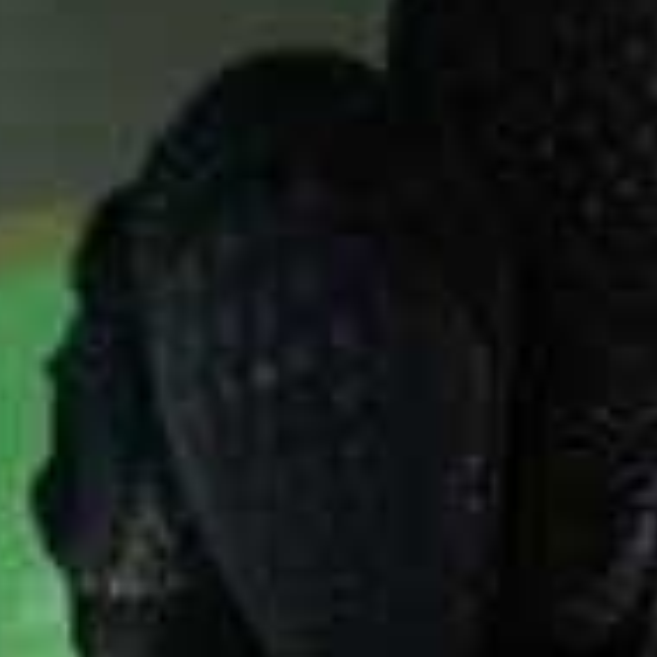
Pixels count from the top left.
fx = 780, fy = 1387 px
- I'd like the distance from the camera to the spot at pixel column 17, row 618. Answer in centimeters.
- 124.3 centimeters
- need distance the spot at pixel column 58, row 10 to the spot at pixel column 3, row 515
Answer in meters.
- 1.130 meters
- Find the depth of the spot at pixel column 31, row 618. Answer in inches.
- 49.1 inches
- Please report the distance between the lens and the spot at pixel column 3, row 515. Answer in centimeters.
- 123.8 centimeters
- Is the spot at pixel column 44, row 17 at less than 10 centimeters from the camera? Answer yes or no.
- No
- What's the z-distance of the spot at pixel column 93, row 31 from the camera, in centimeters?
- 21.3 centimeters
